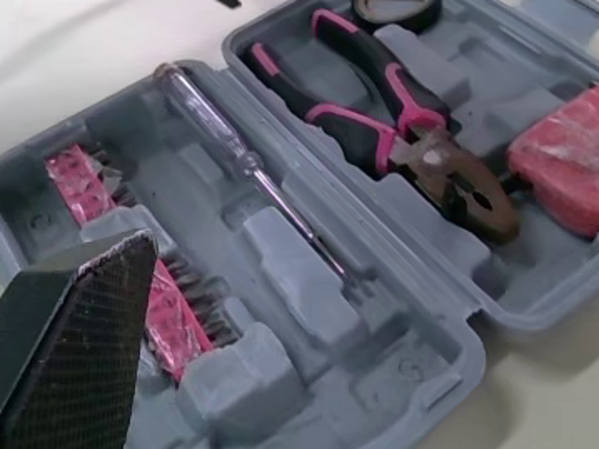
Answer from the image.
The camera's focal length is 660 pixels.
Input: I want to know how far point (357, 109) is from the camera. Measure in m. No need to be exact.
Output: Approximately 0.28m.
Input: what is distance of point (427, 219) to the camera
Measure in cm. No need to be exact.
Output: Approximately 24cm.
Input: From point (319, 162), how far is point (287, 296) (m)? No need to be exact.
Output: Approximately 0.06m.
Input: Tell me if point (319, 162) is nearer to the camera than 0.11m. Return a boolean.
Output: False
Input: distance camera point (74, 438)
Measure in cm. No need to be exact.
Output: Approximately 7cm.
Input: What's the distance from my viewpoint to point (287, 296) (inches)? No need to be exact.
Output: Approximately 9in.
